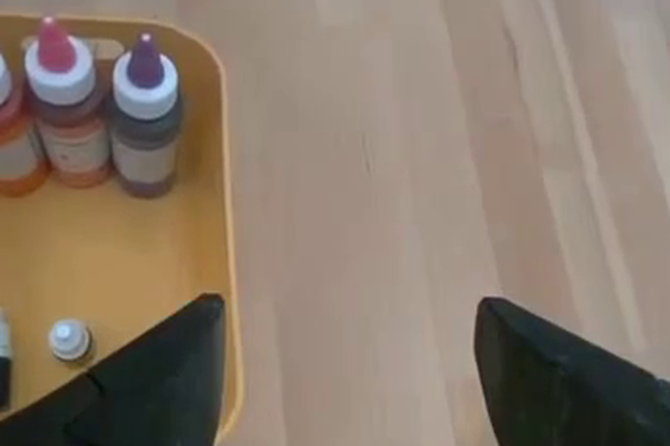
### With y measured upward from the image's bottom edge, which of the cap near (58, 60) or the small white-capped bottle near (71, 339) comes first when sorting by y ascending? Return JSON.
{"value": "the small white-capped bottle"}

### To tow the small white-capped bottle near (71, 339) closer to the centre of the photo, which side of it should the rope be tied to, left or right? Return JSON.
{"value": "right"}

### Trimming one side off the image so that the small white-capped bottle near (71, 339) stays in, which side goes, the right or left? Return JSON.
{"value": "right"}

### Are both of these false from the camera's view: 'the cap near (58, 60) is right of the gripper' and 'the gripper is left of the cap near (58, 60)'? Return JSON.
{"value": "yes"}

